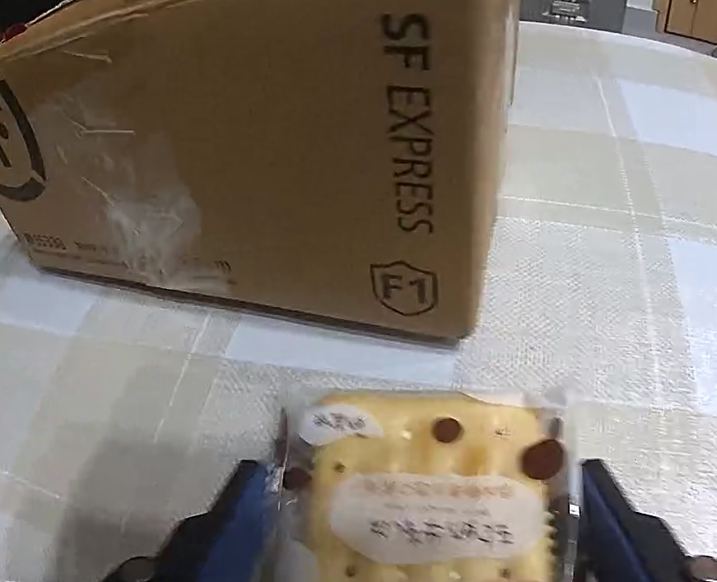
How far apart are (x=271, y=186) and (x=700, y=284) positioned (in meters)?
0.161

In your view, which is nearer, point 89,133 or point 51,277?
point 89,133

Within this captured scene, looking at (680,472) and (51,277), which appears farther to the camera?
(51,277)

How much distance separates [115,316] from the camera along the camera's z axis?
0.195 meters

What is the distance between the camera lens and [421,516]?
113 mm

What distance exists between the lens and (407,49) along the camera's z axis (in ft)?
0.302

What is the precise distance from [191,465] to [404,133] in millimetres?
115

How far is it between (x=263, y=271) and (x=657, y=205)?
17.1 centimetres

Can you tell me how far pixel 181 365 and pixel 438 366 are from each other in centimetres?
9.1

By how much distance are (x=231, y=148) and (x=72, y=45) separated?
0.059m

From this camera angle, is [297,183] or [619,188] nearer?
[297,183]

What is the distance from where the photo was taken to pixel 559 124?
0.247 metres

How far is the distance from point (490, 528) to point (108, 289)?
7.19 inches

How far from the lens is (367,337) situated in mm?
169

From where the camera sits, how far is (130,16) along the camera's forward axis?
10.1cm

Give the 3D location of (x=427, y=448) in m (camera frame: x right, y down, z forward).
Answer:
(0.018, 0.041, 0.125)

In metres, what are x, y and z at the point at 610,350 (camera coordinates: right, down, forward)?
(0.083, 0.019, 0.152)

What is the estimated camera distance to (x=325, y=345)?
0.170 meters

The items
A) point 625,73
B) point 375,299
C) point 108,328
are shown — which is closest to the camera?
point 375,299

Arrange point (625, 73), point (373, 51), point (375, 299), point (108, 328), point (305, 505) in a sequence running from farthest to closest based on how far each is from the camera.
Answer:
point (625, 73) → point (108, 328) → point (375, 299) → point (305, 505) → point (373, 51)

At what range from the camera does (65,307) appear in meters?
0.205

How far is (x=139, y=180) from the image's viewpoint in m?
0.143

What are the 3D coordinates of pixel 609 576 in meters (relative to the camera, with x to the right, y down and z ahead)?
(0.049, 0.056, 0.080)
